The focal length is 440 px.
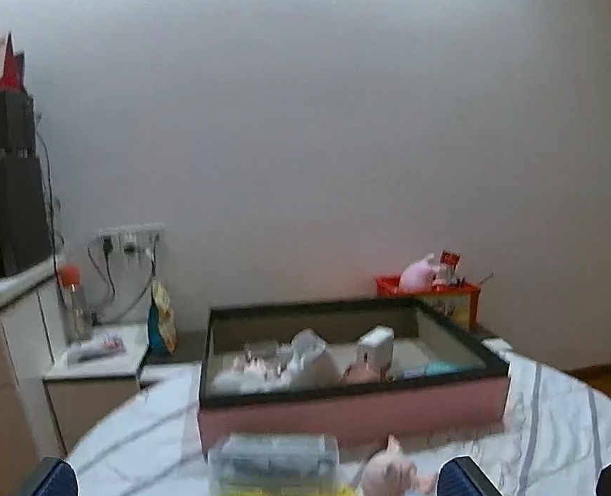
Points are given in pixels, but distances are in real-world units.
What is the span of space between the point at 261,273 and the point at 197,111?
611mm

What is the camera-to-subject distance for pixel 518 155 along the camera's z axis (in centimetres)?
162.3

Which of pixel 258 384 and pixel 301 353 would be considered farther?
pixel 301 353

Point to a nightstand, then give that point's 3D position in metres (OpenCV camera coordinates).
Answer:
[93, 364], at (-0.619, 0.327, 1.133)

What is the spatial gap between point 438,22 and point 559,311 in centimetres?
133.4

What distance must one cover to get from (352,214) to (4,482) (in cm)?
146.9

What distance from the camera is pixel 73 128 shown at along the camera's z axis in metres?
1.340

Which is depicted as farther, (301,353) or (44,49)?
(44,49)

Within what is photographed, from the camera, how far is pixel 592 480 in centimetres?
25.6

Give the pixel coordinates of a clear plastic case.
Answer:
[273, 460]

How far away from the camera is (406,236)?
1.593 m

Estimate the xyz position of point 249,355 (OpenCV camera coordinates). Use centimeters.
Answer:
(-6.2, 11.9, 46.9)

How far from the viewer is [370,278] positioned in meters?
1.591

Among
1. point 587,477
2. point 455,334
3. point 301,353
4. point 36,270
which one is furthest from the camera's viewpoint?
point 36,270

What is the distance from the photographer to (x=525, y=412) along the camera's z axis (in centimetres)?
37.1

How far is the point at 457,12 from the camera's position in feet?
4.907

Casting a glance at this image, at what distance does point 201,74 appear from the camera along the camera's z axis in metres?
1.390

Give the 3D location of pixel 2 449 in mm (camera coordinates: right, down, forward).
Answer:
(-866, 544, 923)

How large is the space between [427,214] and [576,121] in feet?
3.016
